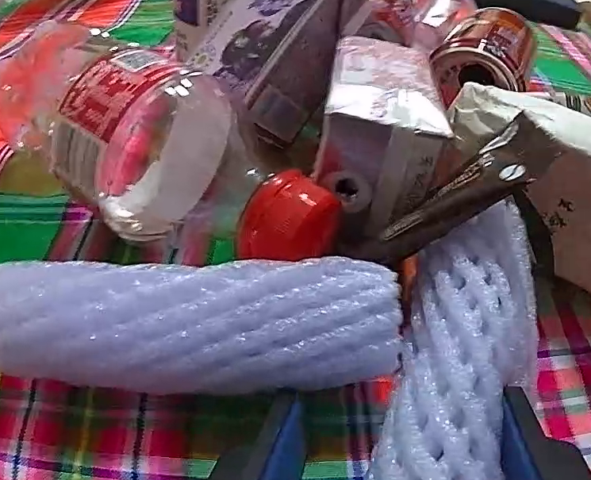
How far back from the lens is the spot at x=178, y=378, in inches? It's roughly 4.1 inches from the lens.
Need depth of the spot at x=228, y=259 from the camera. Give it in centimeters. Approximately 16.2 centimeters.
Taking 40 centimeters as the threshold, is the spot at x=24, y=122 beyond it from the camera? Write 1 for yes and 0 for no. 0
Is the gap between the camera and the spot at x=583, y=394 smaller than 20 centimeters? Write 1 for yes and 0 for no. 1
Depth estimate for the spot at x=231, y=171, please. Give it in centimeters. I'd estimate 13.7 centimeters.
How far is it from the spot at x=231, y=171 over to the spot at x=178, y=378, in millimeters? Approximately 59 millimeters.
